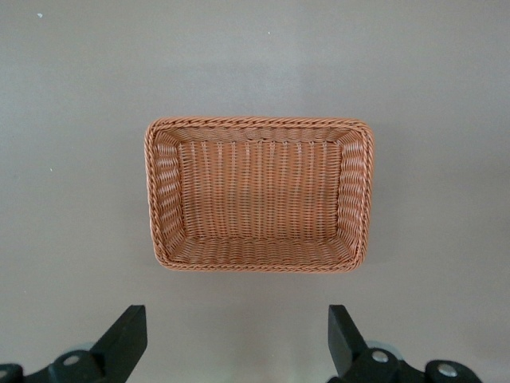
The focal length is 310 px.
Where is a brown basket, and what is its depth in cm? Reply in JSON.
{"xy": [252, 193], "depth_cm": 53.4}
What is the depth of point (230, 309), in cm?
58.6
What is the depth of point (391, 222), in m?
0.55
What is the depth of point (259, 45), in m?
0.49
